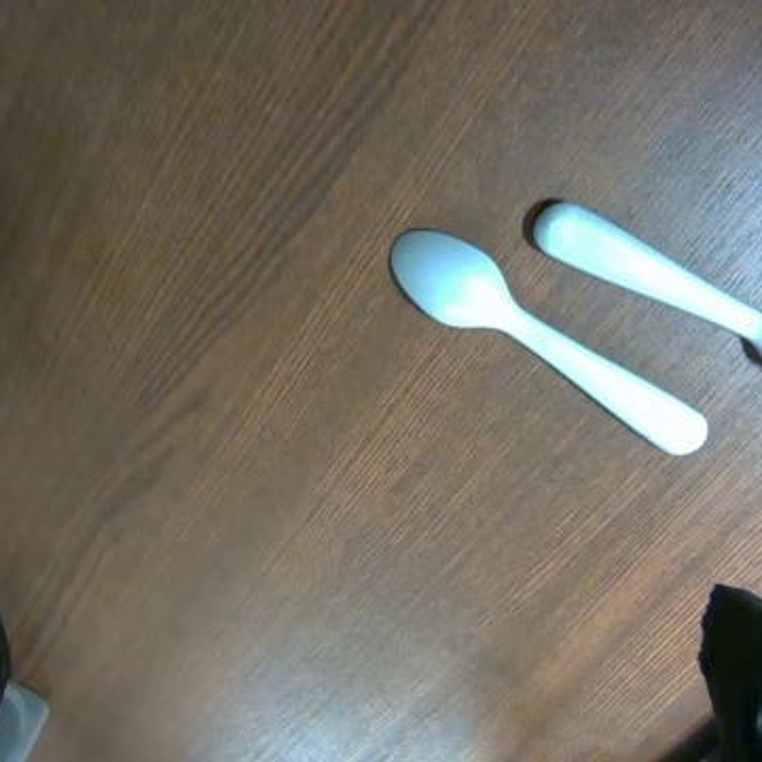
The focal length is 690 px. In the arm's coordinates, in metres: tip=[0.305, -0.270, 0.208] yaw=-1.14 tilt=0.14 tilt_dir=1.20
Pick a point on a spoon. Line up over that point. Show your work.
Spoon: pixel (449, 276)
Spot straight below the gripper: (388, 299)
Gap right in the picture ≈ 0.025 m
Gap up in the picture ≈ 0.013 m
Picture right, in the arm's axes = (cos(yaw), sin(yaw)) = (cos(-1.14), sin(-1.14)) = (0.418, -0.909)
Picture up, in the arm's axes = (-sin(yaw), cos(yaw)) = (0.909, 0.418)
Move = gap right × picture right + gap up × picture up = 0.025 × (0.418, -0.909) + 0.013 × (0.909, 0.418) = (0.022, -0.017) m
Target = tip + move = (0.305, -0.270) + (0.022, -0.017) = (0.327, -0.287) m
Length of the move = √(0.022² + (-0.017)²) = 0.028 m
Lined up before moving (within 0.02 m)? 0.028 ≥ 0.02, so no
